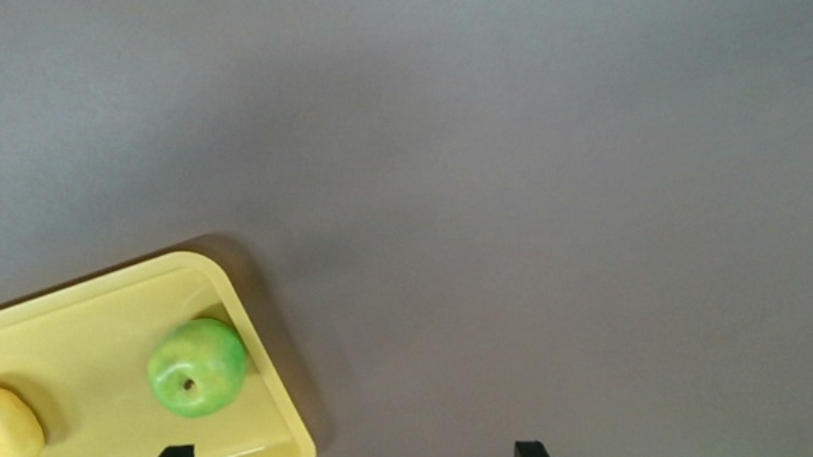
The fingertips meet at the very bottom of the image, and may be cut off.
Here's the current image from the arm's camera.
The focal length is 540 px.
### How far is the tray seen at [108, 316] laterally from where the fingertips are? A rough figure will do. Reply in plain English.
10 inches to the left, roughly.

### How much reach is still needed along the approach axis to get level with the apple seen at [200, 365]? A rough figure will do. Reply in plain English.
11 inches forward.

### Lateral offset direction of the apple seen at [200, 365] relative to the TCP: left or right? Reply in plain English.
Left, I think.

